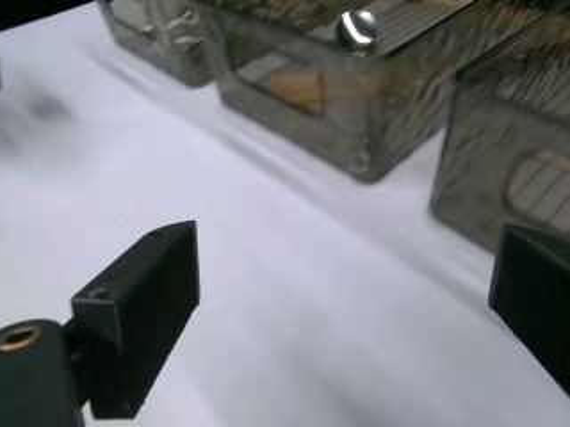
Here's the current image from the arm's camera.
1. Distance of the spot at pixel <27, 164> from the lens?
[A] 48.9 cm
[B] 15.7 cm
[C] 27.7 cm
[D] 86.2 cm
C
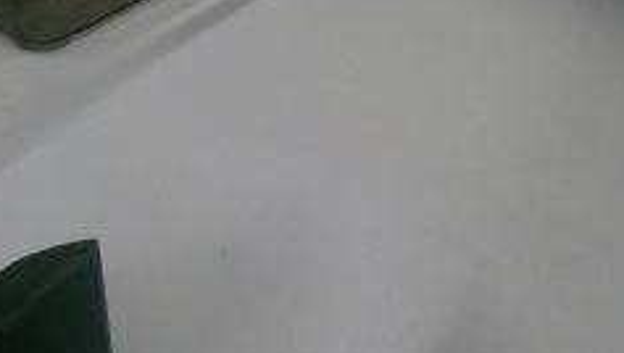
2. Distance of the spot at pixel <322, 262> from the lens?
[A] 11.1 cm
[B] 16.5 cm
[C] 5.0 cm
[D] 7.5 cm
B
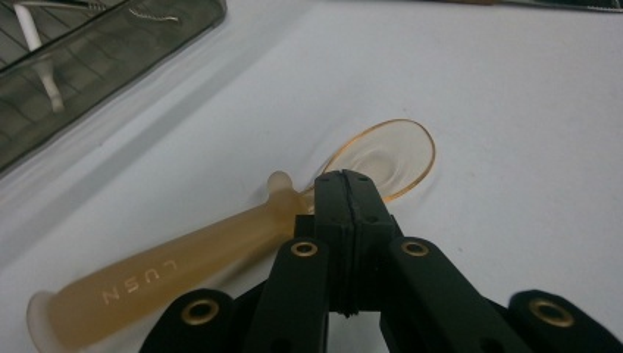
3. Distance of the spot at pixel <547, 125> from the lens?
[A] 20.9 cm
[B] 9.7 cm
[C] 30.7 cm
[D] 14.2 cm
D
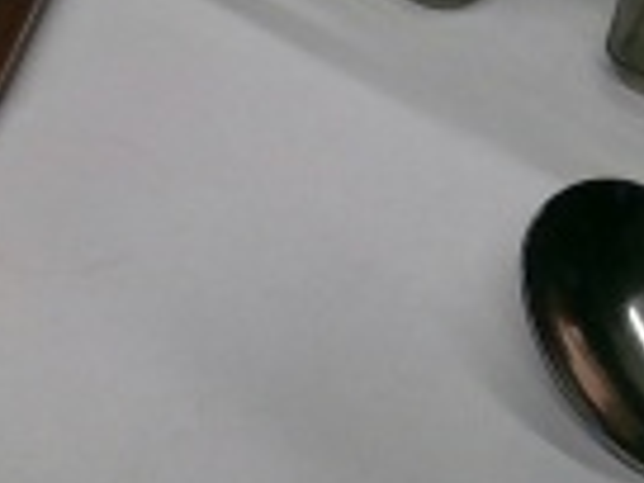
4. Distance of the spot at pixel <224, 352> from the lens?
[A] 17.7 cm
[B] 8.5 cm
A
